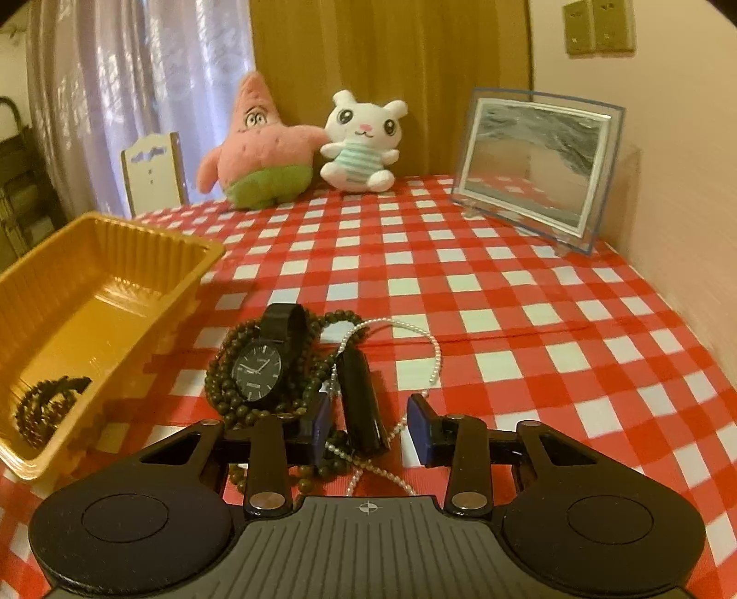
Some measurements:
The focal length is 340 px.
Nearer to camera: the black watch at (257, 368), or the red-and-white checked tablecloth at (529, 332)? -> black watch
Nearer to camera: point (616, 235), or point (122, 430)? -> point (122, 430)
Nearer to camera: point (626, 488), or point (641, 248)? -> point (626, 488)
